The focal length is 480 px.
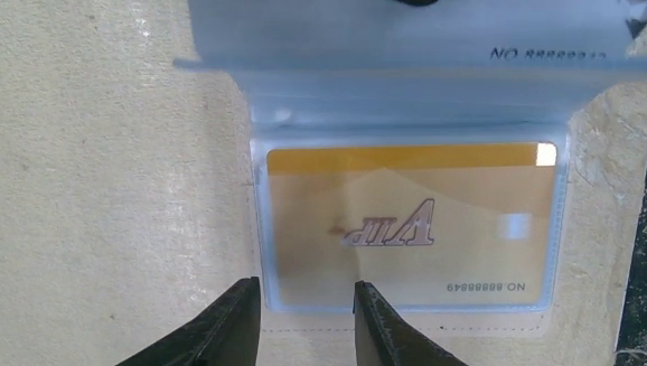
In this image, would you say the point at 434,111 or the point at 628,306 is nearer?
the point at 434,111

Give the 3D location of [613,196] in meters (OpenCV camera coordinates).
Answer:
(0.094, 0.004, 0.153)

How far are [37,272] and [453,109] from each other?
0.156 meters

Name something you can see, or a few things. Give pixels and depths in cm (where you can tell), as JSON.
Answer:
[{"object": "orange-gold card", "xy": [410, 224], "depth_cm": 14.9}, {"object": "silvery blue-grey card", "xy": [375, 0]}]

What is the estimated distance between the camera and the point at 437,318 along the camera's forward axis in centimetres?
16.3

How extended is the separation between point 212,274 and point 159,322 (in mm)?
30

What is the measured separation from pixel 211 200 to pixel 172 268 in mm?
30

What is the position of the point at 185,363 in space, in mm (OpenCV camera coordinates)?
(-24, 31, 82)

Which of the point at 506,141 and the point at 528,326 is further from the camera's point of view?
the point at 528,326

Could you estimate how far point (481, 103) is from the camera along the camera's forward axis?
139mm

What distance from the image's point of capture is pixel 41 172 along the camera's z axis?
0.164 m

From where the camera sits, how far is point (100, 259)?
0.171 metres

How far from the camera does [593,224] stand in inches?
6.13

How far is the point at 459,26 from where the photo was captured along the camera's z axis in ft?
0.306

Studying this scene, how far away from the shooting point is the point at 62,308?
0.179 metres

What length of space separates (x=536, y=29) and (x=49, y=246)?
6.61 inches

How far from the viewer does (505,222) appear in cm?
14.7
